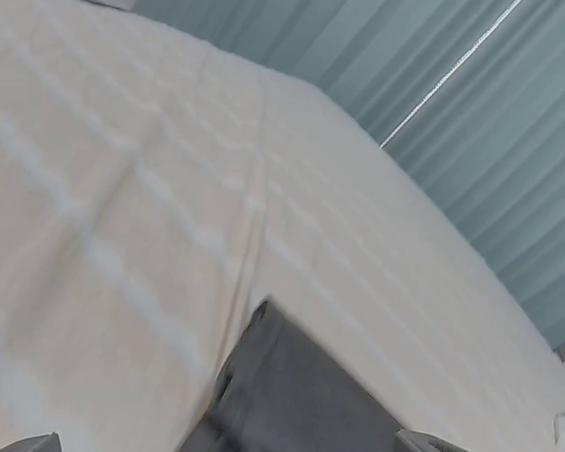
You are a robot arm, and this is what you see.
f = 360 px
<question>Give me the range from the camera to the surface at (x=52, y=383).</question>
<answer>Estimated at 11.1 centimetres.</answer>
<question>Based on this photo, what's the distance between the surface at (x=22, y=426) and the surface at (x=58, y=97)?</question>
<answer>That's roughly 23.9 centimetres.</answer>
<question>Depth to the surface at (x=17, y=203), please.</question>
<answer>I'd say 15.2 centimetres.</answer>
